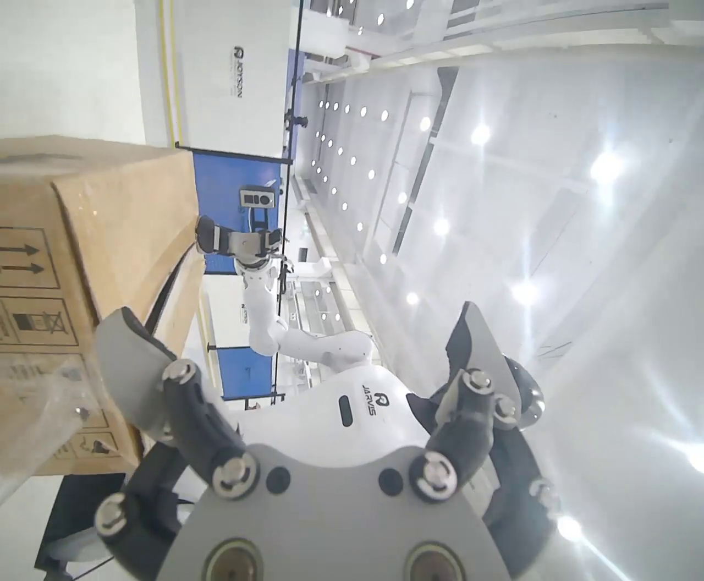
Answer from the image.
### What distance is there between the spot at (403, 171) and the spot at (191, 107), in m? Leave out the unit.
4.58

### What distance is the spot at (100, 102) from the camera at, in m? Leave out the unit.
0.39

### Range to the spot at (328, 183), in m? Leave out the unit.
8.07

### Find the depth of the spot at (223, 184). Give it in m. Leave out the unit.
2.86

